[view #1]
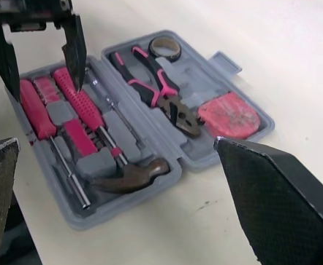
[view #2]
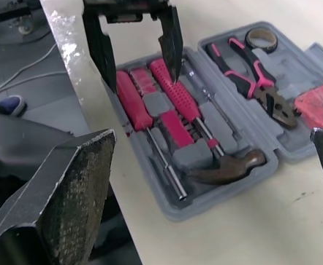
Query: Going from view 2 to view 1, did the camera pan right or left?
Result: Right.
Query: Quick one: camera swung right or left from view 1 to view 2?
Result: Left.
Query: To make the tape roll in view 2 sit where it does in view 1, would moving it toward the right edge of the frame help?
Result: No.
